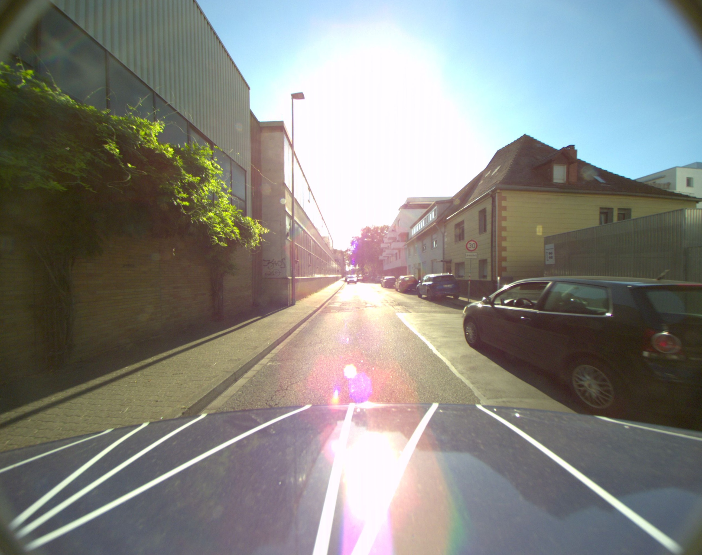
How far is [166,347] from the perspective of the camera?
5366 millimetres

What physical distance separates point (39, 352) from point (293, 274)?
28.7ft

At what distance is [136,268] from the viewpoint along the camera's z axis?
16.6 ft

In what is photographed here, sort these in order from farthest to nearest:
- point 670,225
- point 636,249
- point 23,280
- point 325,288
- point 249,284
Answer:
point 325,288 > point 249,284 > point 636,249 > point 670,225 > point 23,280

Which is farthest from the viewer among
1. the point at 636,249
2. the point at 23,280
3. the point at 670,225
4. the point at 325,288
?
the point at 325,288

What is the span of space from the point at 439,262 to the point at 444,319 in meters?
16.4

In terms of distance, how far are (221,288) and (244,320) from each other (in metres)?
1.31

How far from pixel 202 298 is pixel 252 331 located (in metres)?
1.72

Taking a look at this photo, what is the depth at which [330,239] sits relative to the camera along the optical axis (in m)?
39.3

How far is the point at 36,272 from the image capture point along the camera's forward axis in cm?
340

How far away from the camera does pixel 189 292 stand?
6.56 metres

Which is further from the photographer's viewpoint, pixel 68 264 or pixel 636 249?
pixel 636 249

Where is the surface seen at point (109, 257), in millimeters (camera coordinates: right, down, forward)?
(-4477, -418, 4537)

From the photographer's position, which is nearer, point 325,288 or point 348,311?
point 348,311

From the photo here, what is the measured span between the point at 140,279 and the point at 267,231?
6.82 m

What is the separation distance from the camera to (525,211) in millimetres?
13460

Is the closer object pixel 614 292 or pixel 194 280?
pixel 614 292

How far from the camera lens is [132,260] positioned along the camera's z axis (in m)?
4.98

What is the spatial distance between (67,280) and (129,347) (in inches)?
66.5

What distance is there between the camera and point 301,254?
51.1 feet

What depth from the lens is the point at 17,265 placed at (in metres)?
3.33

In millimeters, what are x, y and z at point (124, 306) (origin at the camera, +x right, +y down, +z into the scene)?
(-4451, 508, 4814)

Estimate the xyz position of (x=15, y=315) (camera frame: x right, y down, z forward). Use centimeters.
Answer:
(-454, 47, 332)
